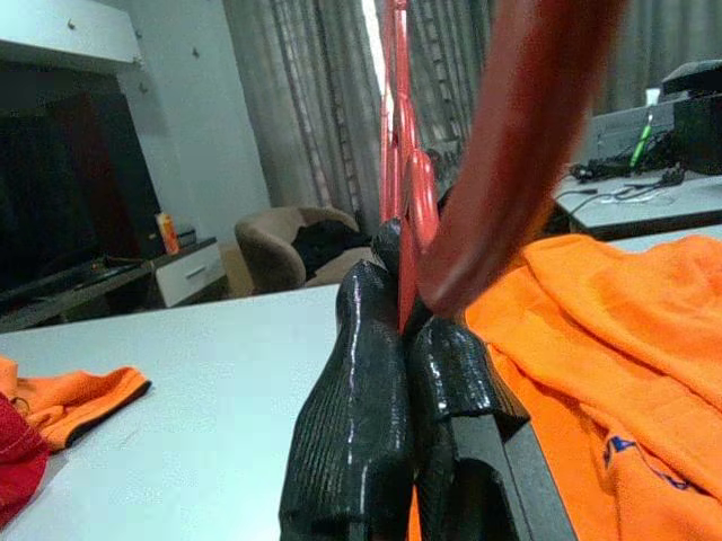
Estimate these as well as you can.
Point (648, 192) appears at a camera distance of 98.5 cm.
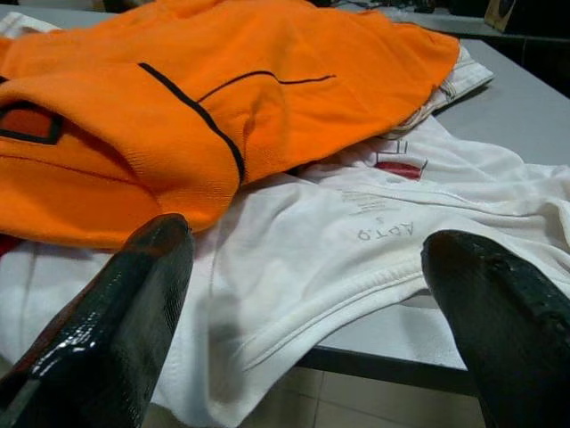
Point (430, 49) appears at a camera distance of 33.5 cm.
